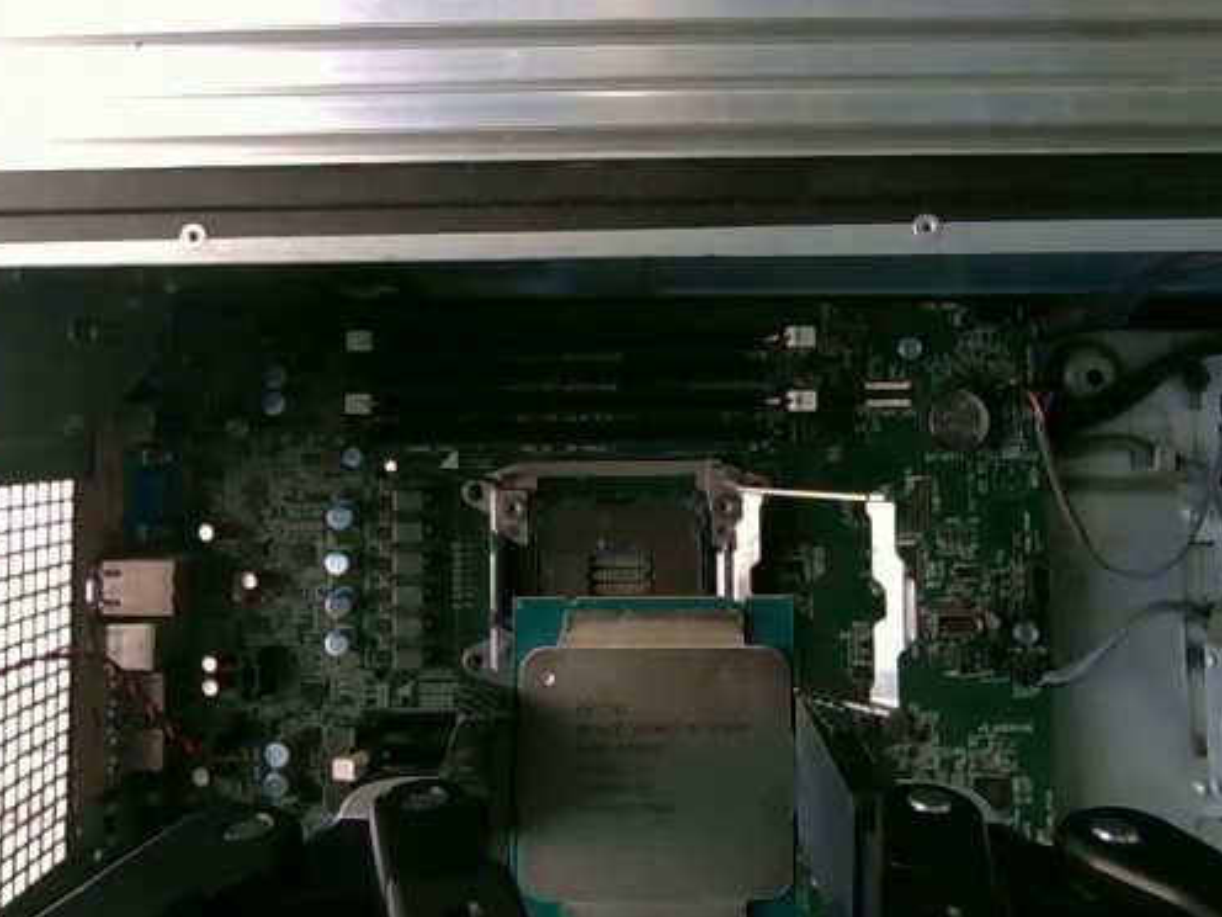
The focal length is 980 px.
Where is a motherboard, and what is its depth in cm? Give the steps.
Position in the image: (368, 479)
Opposite edges: (162, 559), (1044, 571)
Apparent size = sqrt((1044 - 162)^2 + (571 - 559)^2) = 882 px
Physical size ≈ 28.4 cm
Distance = focal length * physical size / apparent size = 980 * 28.4 / 882 = 31.6 cm
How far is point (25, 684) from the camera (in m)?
0.27
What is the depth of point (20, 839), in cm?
26.7
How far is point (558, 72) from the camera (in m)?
0.35
